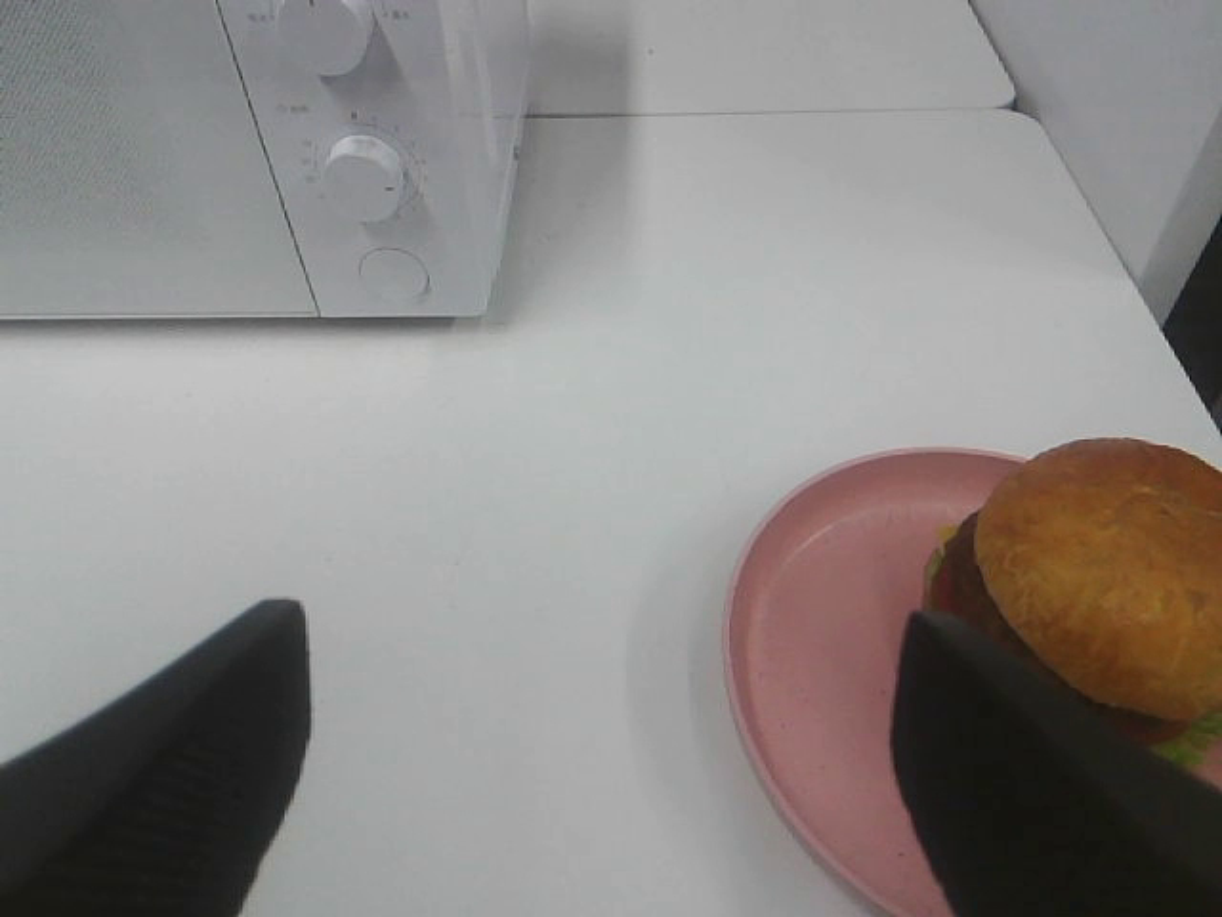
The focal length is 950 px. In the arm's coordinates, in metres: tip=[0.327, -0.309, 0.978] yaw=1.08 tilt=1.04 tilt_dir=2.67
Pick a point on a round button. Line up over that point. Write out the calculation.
Round button: pixel (396, 272)
Where the gripper would land: below the picture
Error right in the picture ~ -0.114 m
Error up in the picture ~ 0.332 m
Picture right, in the arm's axes = (cos(yaw), sin(yaw)) = (cos(1.08), sin(1.08)) = (0.471, 0.882)
Picture up, in the arm's axes = (-sin(yaw), cos(yaw)) = (-0.882, 0.471)
Move = error right * picture right + error up * picture up = -0.114 * (0.471, 0.882) + 0.332 * (-0.882, 0.471) = (-0.347, 0.056) m
Target = tip + move = (0.327, -0.309) + (-0.347, 0.056) = (-0.020, -0.253) m
Distance to move = sqrt((-0.347)**2 + 0.056**2) = 0.351 m
Already lined up (within 0.02 m)? 0.351 >= 0.02, so no
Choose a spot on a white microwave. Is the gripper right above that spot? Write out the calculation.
White microwave: pixel (249, 153)
Where the gripper would land: below the picture
Error right in the picture ~ -0.170 m
Error up in the picture ~ 0.339 m
Picture right, in the arm's axes = (cos(yaw), sin(yaw)) = (cos(1.08), sin(1.08)) = (0.471, 0.882)
Picture up, in the arm's axes = (-sin(yaw), cos(yaw)) = (-0.882, 0.471)
Move = error right * picture right + error up * picture up = -0.170 * (0.471, 0.882) + 0.339 * (-0.882, 0.471) = (-0.379, 0.010) m
Target = tip + move = (0.327, -0.309) + (-0.379, 0.010) = (-0.052, -0.299) m
Distance to move = sqrt((-0.379)**2 + 0.010**2) = 0.379 m
Lined up (within 0.02 m)? 0.379 >= 0.02, so no
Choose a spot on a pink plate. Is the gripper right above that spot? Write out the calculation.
Pink plate: pixel (821, 652)
Where the gripper would land: below the picture
Error right in the picture ~ 0.076 m
Error up in the picture ~ 0.118 m
Picture right, in the arm's axes = (cos(yaw), sin(yaw)) = (cos(1.08), sin(1.08)) = (0.471, 0.882)
Picture up, in the arm's axes = (-sin(yaw), cos(yaw)) = (-0.882, 0.471)
Move = error right * picture right + error up * picture up = 0.076 * (0.471, 0.882) + 0.118 * (-0.882, 0.471) = (-0.068, 0.123) m
Target = tip + move = (0.327, -0.309) + (-0.068, 0.123) = (0.259, -0.186) m
Distance to move = sqrt((-0.068)**2 + 0.123**2) = 0.141 m
Lined up (within 0.02 m)? 0.141 >= 0.02, so no
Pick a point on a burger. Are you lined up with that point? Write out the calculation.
Burger: pixel (1100, 591)
Where the gripper would land: below the picture
Error right in the picture ~ 0.138 m
Error up in the picture ~ 0.094 m
Picture right, in the arm's axes = (cos(yaw), sin(yaw)) = (cos(1.08), sin(1.08)) = (0.471, 0.882)
Picture up, in the arm's axes = (-sin(yaw), cos(yaw)) = (-0.882, 0.471)
Move = error right * picture right + error up * picture up = 0.138 * (0.471, 0.882) + 0.094 * (-0.882, 0.471) = (-0.018, 0.166) m
Target = tip + move = (0.327, -0.309) + (-0.018, 0.166) = (0.309, -0.143) m
Distance to move = sqrt((-0.018)**2 + 0.166**2) = 0.167 m
Lined up (within 0.02 m)? 0.167 >= 0.02, so no
